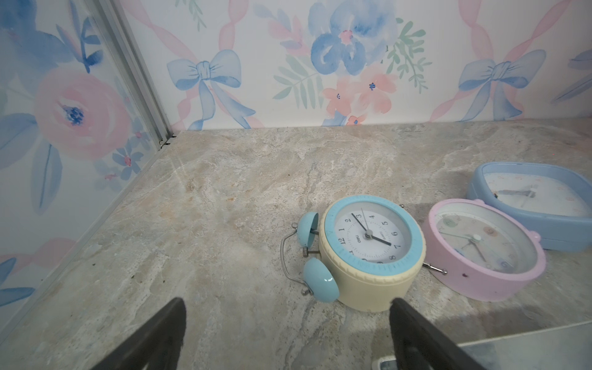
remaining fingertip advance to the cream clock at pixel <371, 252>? 2.4 inches
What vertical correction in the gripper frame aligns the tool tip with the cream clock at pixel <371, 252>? 1.1 inches down
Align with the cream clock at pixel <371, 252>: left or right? right
